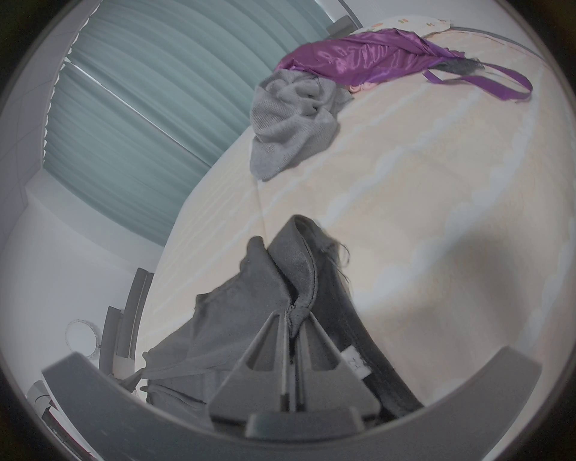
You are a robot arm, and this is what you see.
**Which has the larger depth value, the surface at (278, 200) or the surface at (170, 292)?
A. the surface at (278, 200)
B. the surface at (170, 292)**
B

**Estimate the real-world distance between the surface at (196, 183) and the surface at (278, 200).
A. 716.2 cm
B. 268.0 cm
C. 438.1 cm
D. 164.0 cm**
D

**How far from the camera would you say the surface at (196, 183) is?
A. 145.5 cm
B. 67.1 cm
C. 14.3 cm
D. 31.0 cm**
A

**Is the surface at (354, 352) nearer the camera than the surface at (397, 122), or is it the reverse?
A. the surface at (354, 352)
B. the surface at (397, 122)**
A

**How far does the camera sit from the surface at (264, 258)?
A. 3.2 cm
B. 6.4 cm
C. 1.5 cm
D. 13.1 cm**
D

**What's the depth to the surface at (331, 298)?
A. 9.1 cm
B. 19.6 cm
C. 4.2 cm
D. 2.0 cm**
A

